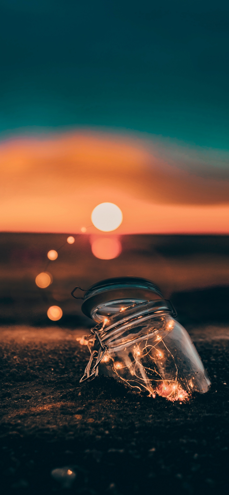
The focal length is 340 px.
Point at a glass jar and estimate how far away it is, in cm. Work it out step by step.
Location: (142, 341)
Opposite edges: (89, 289), (200, 392)
Apparent size = sqrt((200 - 89)^2 + (392 - 289)^2) = 151 px
Actual size ≈ 15.6 cm
Distance from the camera = focal length * actual size / apparent size = 340 * 15.6 / 151 = 35.1 cm
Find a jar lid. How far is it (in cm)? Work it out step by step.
Location: (119, 292)
Opposite edges: (83, 298), (156, 286)
Apparent size = sqrt((156 - 83)^2 + (298 - 286)^2) = 74 px
Actual size ≈ 8.0 cm
Distance from the camera = focal length * actual size / apparent size = 340 * 8.0 / 74 = 36.8 cm
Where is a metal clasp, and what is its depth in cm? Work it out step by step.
Location: (93, 356)
Opposite edges: (88, 380), (97, 331)
Apparent size = sqrt((97 - 88)^2 + (380 - 331)^2) = 50 px
Actual size ≈ 5.2 cm
Distance from the camera = focal length * actual size / apparent size = 340 * 5.2 / 50 = 35.4 cm
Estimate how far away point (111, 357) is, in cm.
36.1
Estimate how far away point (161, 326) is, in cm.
36.2
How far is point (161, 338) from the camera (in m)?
0.36
